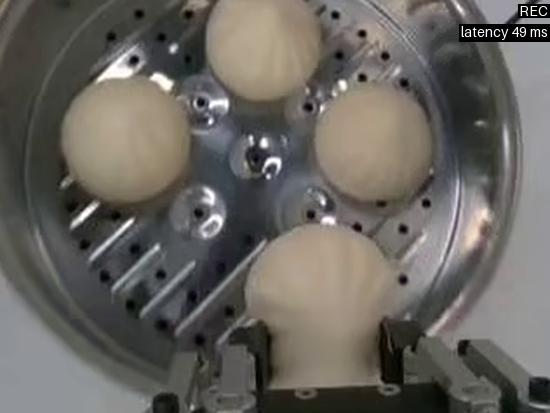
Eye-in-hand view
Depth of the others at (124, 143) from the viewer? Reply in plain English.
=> It's roughly 32.6cm from the lens.
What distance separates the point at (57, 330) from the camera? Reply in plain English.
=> The camera is 27.9cm from the point at (57, 330).
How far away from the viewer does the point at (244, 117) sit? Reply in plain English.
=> Its depth is about 38.3cm.
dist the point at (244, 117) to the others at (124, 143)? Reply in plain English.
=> About 8.9cm apart.
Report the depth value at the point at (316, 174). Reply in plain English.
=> That's 37.6cm.
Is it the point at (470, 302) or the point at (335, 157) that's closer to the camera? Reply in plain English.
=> The point at (470, 302) is closer to the camera.
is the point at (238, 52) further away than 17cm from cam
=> Yes.
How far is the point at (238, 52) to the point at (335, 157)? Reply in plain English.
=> About 8.7cm.
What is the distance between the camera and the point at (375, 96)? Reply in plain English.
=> I'd estimate 35.3cm.
